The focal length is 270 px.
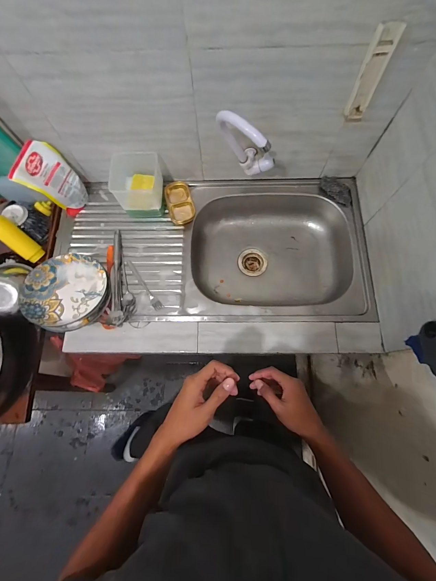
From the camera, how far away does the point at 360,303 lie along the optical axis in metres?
0.80

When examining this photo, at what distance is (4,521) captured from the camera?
1.24 meters

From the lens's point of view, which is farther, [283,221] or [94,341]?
[283,221]

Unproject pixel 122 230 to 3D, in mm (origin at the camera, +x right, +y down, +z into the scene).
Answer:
(-314, -197, 888)

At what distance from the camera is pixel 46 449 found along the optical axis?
1.38 meters

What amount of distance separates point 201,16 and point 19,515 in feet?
6.42

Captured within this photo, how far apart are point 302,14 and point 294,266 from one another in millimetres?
638

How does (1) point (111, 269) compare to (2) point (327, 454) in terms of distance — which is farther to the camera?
(1) point (111, 269)

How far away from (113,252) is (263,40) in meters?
0.64

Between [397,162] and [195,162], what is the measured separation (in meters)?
0.57

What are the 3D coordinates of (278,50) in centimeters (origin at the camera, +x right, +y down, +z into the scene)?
(12.5, -49.3, 55.3)

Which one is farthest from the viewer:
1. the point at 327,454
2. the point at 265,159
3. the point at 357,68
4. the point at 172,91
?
the point at 265,159

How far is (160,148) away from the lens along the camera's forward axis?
2.666 ft

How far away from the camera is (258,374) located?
558mm

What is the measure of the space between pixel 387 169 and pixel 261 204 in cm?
39.0

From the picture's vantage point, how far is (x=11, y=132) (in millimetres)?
737

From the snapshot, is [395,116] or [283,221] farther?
[283,221]

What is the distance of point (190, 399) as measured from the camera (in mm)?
424

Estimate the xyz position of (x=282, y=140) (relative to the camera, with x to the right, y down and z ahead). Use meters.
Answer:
(0.183, -0.424, 0.764)

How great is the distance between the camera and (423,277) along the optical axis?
59.2 centimetres

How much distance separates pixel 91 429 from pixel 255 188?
143.0 centimetres

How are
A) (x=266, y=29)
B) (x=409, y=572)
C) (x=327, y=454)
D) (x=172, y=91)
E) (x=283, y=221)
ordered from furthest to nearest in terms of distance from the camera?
(x=283, y=221) → (x=172, y=91) → (x=266, y=29) → (x=327, y=454) → (x=409, y=572)

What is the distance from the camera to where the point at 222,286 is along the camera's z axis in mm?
949
